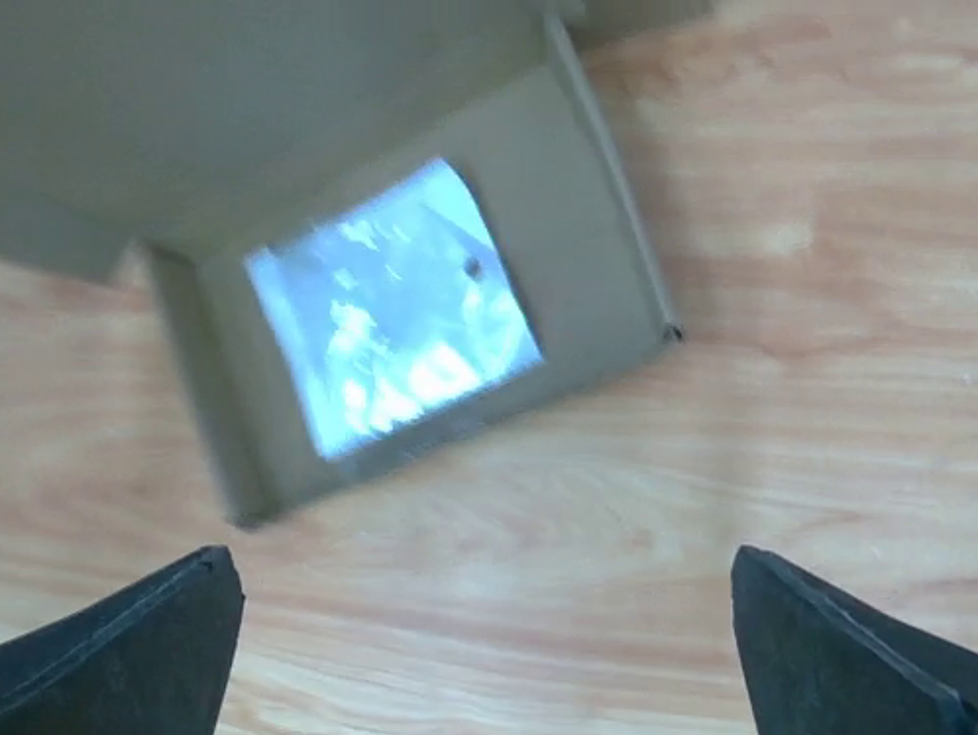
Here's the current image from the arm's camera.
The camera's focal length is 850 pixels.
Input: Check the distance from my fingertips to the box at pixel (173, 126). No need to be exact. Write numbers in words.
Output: twenty-six centimetres
